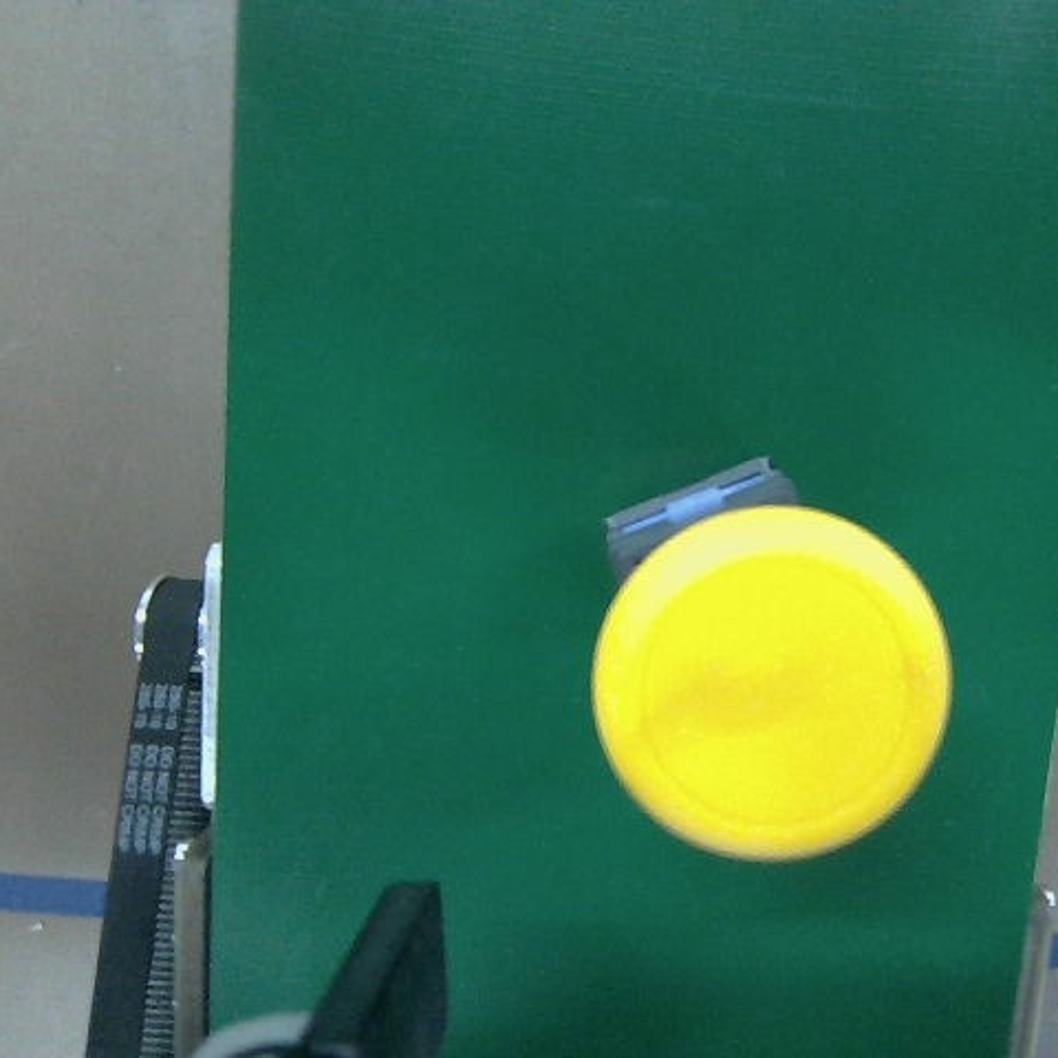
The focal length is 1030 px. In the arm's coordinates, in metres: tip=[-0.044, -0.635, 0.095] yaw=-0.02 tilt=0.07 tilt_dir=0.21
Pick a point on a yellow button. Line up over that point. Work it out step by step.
Yellow button: pixel (770, 682)
Going straight down, the gripper lands at: (728, 833)
Gap right in the picture: about 0.001 m
Gap up in the picture: about 0.039 m
Picture right, in the arm's axes = (cos(yaw), sin(yaw)) = (cos(-0.02), sin(-0.02)) = (1.000, -0.020)
Picture up, in the arm's axes = (-sin(yaw), cos(yaw)) = (0.020, 1.000)
Move = gap right * picture right + gap up * picture up = 0.001 * (1.000, -0.020) + 0.039 * (0.020, 1.000) = (0.002, 0.039) m
New position = tip + move = (-0.044, -0.635) + (0.002, 0.039) = (-0.042, -0.596) m
Length of the move = sqrt(0.002^2 + 0.039^2) = 0.039 m
Already lined up (within 0.02 m)? 0.039 >= 0.02, so no
